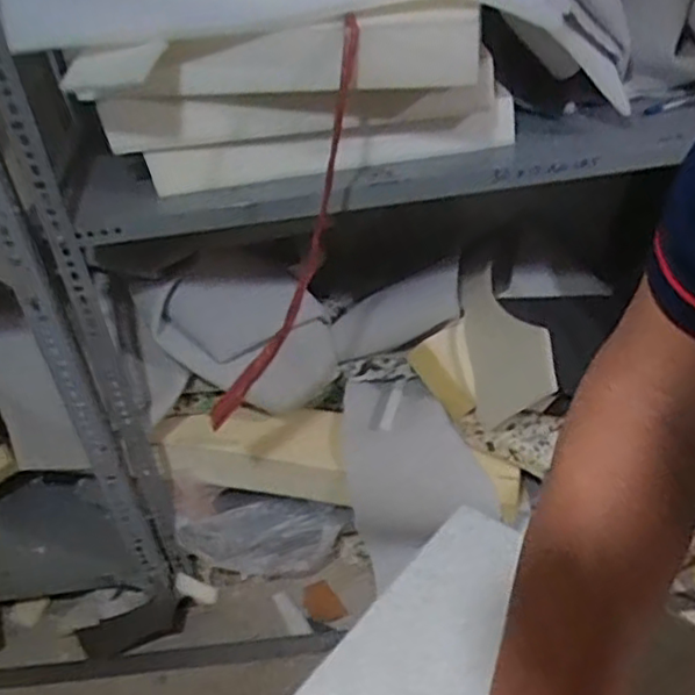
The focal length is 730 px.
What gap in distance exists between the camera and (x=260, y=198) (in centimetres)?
96.6

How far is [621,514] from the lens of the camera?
0.334m

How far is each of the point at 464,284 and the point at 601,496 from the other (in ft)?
3.591

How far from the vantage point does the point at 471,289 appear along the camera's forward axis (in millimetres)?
1406

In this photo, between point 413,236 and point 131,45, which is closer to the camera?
point 131,45

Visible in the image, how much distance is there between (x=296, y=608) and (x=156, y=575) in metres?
0.265

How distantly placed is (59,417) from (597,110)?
3.466 feet

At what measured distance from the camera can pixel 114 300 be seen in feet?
4.001

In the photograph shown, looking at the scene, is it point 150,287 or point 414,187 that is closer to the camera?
point 414,187

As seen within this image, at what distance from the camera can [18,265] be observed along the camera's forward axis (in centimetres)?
93.1

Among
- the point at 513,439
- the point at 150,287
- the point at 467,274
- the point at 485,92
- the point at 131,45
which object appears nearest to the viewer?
the point at 131,45

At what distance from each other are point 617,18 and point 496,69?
8.89 inches

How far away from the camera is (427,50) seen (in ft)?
2.810

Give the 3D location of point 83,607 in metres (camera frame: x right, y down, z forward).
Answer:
(-0.484, 0.475, 1.341)

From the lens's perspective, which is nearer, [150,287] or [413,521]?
[150,287]

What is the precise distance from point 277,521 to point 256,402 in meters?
0.226

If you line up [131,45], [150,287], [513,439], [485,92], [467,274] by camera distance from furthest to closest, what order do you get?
[467,274] → [513,439] → [150,287] → [485,92] → [131,45]

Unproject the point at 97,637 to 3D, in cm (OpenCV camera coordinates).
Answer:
(-43.8, 50.6, 128.3)

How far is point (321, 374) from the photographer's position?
1359mm

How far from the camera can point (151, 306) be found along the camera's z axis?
1188 millimetres

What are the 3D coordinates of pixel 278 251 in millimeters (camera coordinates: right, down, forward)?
(-123, -171, 1299)

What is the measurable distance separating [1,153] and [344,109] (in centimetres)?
40.8

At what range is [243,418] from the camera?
4.351 feet
